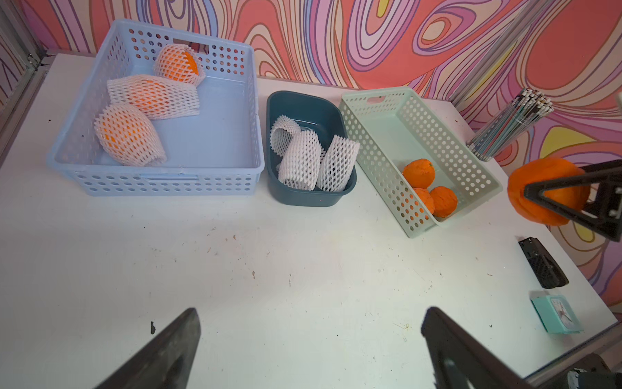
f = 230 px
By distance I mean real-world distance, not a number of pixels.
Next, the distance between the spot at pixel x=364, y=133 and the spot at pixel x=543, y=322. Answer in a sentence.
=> In the real scene, the spot at pixel x=364, y=133 and the spot at pixel x=543, y=322 are separated by 49.2 centimeters, point to point.
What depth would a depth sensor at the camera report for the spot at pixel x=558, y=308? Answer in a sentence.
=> The distance from the camera to the spot at pixel x=558, y=308 is 44.5 centimeters.
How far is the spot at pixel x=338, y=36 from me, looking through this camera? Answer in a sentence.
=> The spot at pixel x=338, y=36 has a depth from the camera of 60.6 centimeters.
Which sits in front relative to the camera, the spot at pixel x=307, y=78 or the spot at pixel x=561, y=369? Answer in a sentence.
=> Of the spot at pixel x=307, y=78 and the spot at pixel x=561, y=369, the lower depth value goes to the spot at pixel x=561, y=369.
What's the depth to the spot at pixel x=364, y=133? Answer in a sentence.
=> The spot at pixel x=364, y=133 lies at roughly 48.9 centimeters from the camera.
